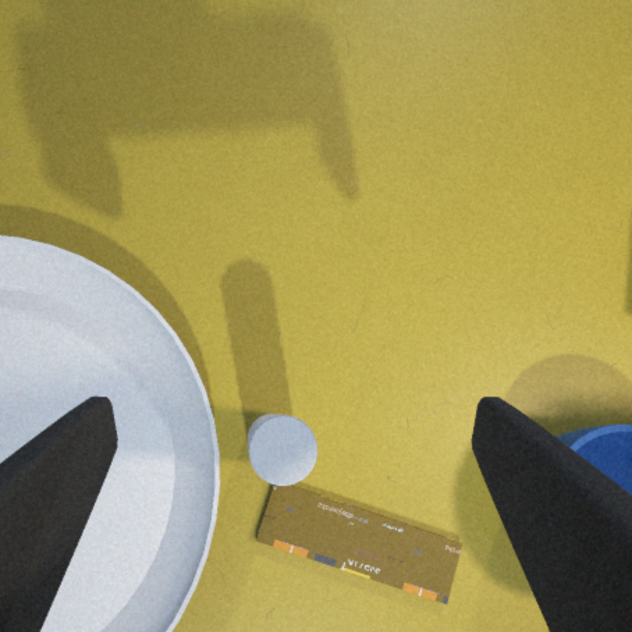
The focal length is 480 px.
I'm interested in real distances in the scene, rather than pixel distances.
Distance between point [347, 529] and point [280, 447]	8.8 cm
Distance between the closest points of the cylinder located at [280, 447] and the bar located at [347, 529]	0.8 cm
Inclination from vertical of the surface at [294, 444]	90 deg
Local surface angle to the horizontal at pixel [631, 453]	77 deg
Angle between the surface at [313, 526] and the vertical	90 deg
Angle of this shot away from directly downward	14 deg
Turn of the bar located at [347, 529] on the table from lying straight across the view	18 deg
